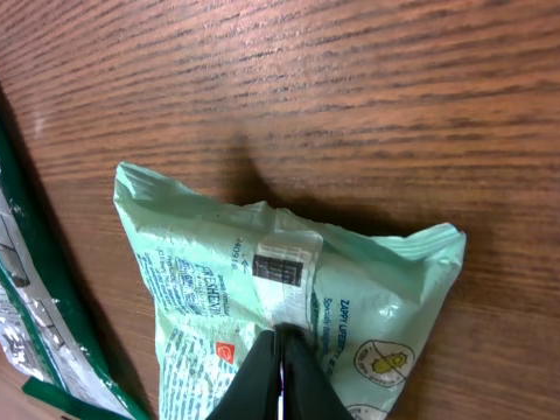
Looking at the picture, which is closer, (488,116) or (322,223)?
(488,116)

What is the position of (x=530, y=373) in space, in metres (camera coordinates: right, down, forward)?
(0.057, 0.037, 0.085)

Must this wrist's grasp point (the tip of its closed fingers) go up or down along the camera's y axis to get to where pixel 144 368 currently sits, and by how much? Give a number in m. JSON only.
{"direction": "down", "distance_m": 0.048}

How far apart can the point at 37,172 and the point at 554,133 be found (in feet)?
0.60

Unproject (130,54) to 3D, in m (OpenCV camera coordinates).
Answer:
(-0.042, -0.044, 0.106)

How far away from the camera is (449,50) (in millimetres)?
66

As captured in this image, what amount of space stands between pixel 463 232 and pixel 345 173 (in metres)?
0.03

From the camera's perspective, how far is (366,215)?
0.09 m

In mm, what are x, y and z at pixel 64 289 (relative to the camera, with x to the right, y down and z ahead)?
(-104, 39, 183)

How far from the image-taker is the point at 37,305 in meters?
0.18

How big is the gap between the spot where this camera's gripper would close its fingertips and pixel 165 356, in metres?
0.05

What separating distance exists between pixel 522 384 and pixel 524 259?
0.03 m

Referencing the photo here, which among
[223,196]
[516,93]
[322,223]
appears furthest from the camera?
[223,196]

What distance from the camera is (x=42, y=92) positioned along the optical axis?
0.14 meters

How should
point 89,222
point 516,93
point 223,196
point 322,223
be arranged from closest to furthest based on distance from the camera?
point 516,93
point 322,223
point 223,196
point 89,222

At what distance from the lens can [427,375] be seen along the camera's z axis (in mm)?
101

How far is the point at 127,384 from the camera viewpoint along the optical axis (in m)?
0.22

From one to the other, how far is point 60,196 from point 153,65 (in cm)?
9.1

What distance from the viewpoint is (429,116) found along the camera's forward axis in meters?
0.07

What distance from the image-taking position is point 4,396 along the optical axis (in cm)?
46.0

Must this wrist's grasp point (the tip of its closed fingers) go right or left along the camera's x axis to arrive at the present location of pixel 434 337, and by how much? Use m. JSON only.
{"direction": "right", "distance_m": 0.038}

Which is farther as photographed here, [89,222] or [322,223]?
[89,222]

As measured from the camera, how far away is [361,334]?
0.08m

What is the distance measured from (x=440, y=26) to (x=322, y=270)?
0.05m

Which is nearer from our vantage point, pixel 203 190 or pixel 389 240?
pixel 389 240

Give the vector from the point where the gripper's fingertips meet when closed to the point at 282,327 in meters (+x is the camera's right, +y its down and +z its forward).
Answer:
(0.000, -0.007, -0.007)
